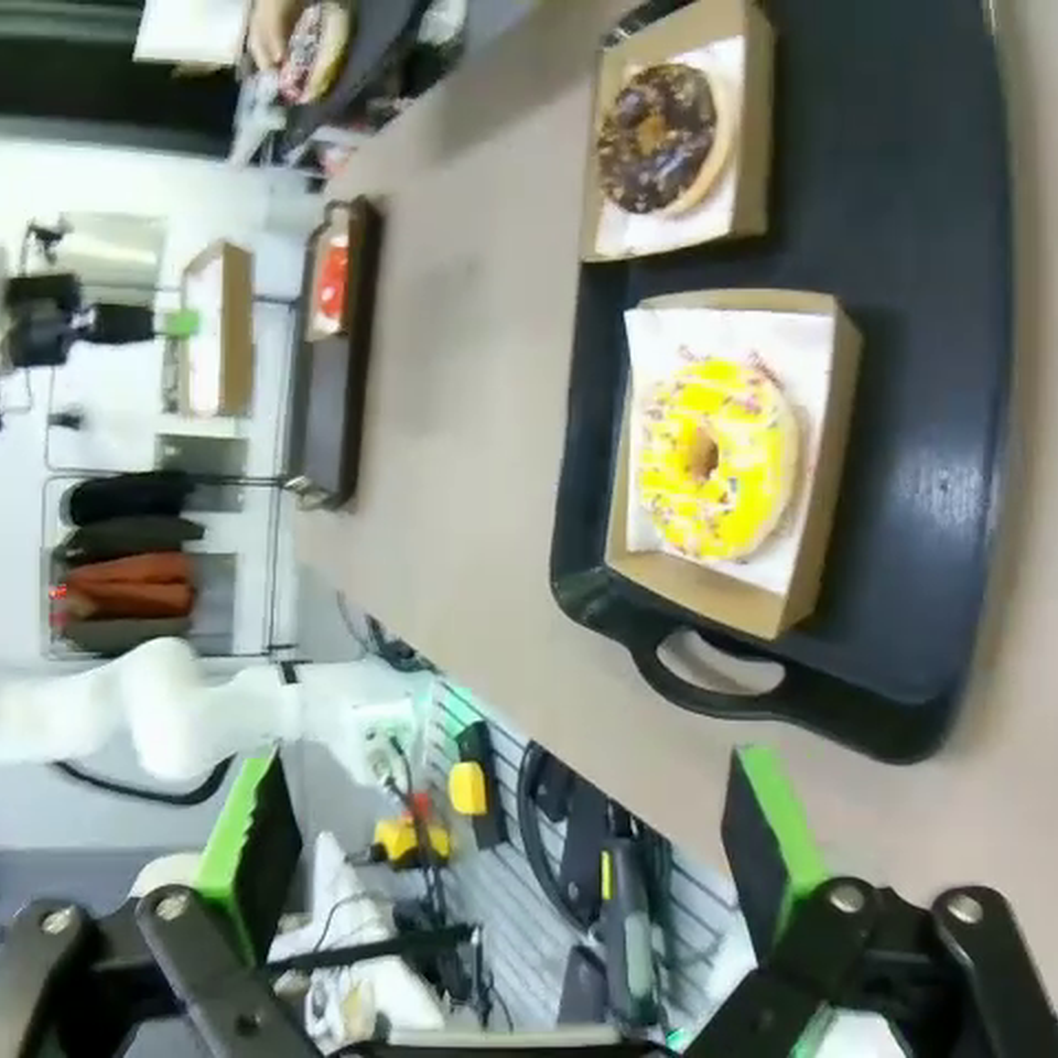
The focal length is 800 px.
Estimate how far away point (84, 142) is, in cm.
367.4
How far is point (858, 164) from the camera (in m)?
0.31
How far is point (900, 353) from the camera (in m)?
0.30
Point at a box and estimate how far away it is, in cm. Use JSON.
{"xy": [737, 605], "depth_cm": 35.1}
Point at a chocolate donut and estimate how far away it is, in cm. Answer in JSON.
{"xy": [662, 144], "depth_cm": 38.7}
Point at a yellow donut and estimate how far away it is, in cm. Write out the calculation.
Location: (717, 468)
Endpoints: (717, 362), (717, 558)
Apparent size = 558 - 362 = 196 px
True size: about 9.2 cm
Depth = focal length * true size / apparent size = 800 * 9.2 / 196 = 37.6 cm
